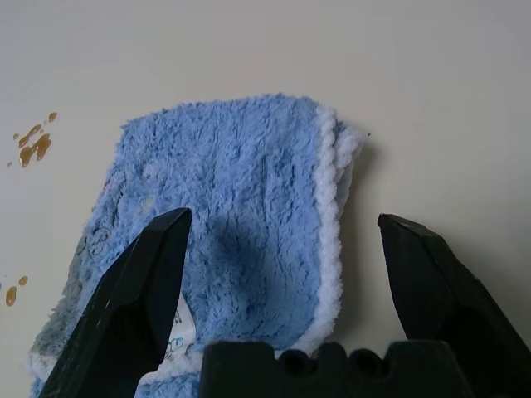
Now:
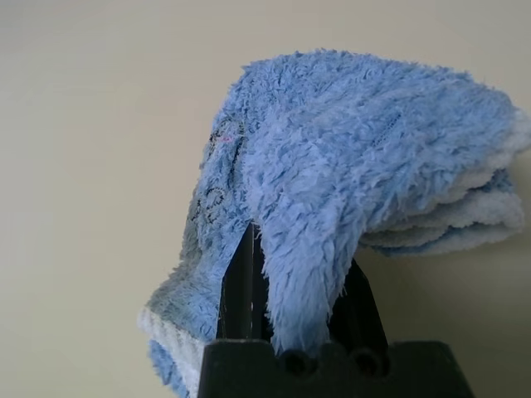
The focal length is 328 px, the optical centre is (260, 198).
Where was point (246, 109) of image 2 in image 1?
moved
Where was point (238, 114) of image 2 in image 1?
moved
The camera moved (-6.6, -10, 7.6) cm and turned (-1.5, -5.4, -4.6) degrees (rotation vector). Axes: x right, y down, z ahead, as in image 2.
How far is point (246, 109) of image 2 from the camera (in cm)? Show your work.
Same point in image 1: it moved, so can't triangulate
Depth: about 11.6 cm
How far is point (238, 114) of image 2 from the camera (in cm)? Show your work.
Same point in image 1: it moved, so can't triangulate
Depth: about 11.6 cm
